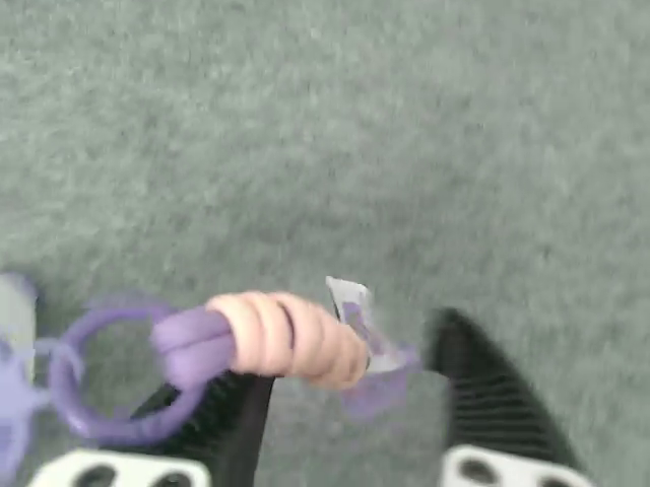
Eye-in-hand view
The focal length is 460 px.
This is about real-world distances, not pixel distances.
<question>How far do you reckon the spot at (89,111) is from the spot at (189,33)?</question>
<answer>The 3D distance between the spot at (89,111) and the spot at (189,33) comes to 8.1 centimeters.</answer>
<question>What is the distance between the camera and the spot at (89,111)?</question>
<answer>From the viewpoint of this photo, the spot at (89,111) is 28.2 centimeters away.</answer>
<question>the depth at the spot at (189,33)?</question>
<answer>The z-distance from the camera to the spot at (189,33) is 30.1 centimeters.</answer>
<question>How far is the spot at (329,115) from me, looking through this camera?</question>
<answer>The spot at (329,115) has a depth from the camera of 30.0 centimeters.</answer>
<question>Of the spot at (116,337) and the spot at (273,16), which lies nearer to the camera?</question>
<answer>Between the spot at (116,337) and the spot at (273,16), the lens is nearest to the spot at (116,337).</answer>
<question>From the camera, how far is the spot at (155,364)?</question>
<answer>The z-distance from the camera to the spot at (155,364) is 25.6 centimeters.</answer>
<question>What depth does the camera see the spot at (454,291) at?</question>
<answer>Along the camera's viewing axis, the spot at (454,291) is 28.8 centimeters out.</answer>
